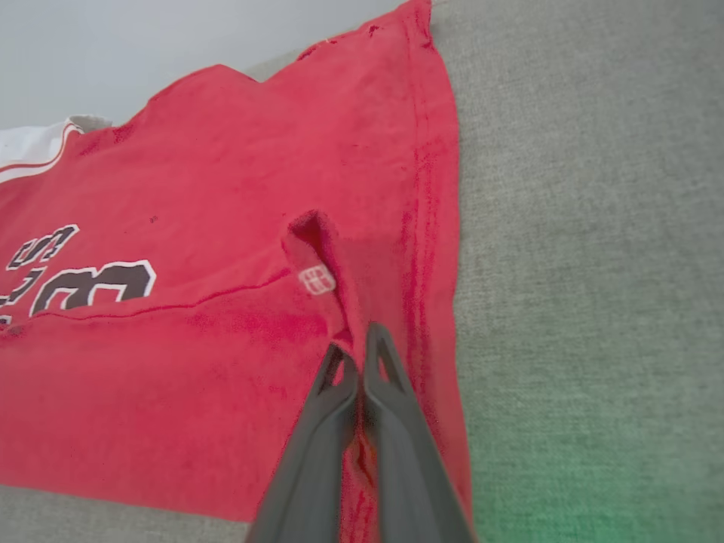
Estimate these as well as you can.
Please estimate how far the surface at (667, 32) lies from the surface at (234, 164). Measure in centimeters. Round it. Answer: 20 centimeters
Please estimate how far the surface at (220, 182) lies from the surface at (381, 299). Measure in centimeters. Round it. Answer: 11 centimeters
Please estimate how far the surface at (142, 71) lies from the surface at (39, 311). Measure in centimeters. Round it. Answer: 38 centimeters
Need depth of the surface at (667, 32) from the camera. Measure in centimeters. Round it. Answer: 15 centimeters
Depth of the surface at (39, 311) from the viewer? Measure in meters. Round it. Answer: 0.18 meters
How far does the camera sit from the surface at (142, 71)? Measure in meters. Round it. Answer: 0.44 meters
